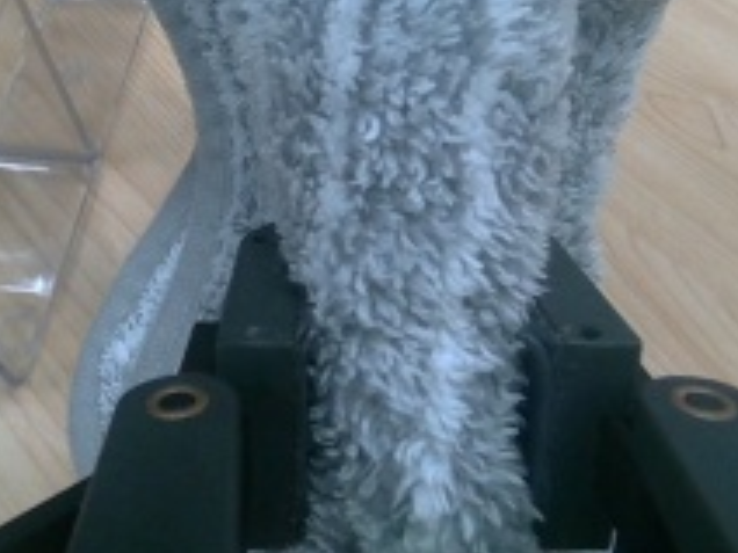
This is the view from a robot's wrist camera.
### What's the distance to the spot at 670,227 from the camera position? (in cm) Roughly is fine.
24 centimeters

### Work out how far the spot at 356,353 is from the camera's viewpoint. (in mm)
77 millimeters

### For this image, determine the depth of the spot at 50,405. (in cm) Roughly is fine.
21 centimeters

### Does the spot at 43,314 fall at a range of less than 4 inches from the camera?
nope

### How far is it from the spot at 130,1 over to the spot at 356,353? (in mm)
252 millimeters

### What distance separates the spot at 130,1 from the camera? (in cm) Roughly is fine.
28 centimeters

